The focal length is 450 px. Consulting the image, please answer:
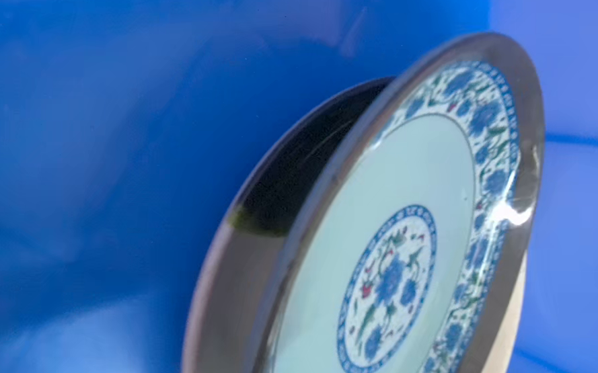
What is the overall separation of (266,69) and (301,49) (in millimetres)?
13

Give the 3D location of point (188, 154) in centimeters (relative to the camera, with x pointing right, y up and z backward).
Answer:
(-2.9, 0.8, -11.7)

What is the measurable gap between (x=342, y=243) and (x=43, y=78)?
80 mm

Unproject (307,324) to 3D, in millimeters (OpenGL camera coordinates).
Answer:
(2, -35, -122)

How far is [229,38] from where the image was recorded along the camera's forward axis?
0.119m

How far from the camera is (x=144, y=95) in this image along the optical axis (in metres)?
0.108

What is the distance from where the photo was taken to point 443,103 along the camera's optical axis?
0.429ft

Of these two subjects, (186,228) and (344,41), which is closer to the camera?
(186,228)

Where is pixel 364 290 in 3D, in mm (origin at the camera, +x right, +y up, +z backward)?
(20, -30, -140)

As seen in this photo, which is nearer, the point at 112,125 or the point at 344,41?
the point at 112,125

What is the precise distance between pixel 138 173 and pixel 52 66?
0.029m

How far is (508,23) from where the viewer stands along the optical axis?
18.2cm

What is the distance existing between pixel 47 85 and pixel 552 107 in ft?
0.563

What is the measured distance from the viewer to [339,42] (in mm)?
141

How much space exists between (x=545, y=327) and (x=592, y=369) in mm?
22

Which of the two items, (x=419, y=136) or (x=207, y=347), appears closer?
(x=207, y=347)

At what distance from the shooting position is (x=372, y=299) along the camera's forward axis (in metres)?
0.145

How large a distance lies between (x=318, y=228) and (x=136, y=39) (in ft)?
0.193

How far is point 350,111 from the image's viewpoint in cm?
11.7

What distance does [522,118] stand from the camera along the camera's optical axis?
15.0cm

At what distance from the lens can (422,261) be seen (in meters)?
0.161

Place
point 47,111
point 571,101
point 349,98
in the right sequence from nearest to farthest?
point 47,111 < point 349,98 < point 571,101

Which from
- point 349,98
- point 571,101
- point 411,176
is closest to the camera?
point 349,98
